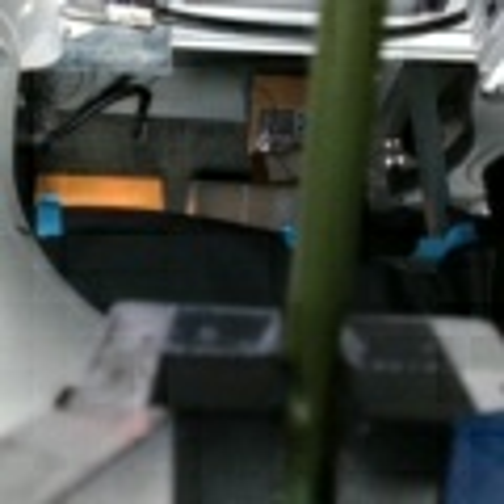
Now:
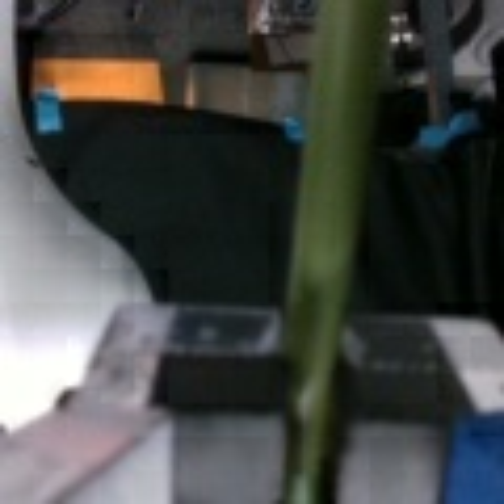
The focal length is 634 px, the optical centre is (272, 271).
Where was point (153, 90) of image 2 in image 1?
[155, 202]
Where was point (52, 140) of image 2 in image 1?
[50, 244]
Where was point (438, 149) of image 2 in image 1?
[437, 259]
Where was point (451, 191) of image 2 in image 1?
[452, 301]
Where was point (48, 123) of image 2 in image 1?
[48, 228]
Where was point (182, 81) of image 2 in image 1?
[184, 197]
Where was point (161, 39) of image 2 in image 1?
[165, 158]
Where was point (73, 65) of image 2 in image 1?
[79, 180]
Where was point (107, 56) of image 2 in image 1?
[112, 173]
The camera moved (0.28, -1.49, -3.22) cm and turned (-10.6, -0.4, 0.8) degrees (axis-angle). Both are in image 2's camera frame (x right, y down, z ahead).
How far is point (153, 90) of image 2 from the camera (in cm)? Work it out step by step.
Same point in image 1: (155, 202)
Lens distortion: small
Without the rotation = (155, 202) rotated by (10.6, 0.4, -0.8) degrees = (153, 81)
Parallax in y = 81 - 90 = -9 px, too small to triangulate
Depth ~ 218.6 cm
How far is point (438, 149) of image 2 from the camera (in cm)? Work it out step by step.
Same point in image 1: (437, 259)
Lens distortion: small
Without the rotation = (437, 259) rotated by (10.6, 0.4, -0.8) degrees = (444, 137)
Parallax in y = 137 - 149 = -12 px
Pixels from centre = 137 - 271 = -134 px
Depth = (focal length * move down - pixels from centre * move ahead) / parallax = (634 * (-1.49) - (-134) * (-3.22)) / (-12) = (-944.66 - 431.48) / (-12) = -1376.14 / (-12) = 114.7 cm
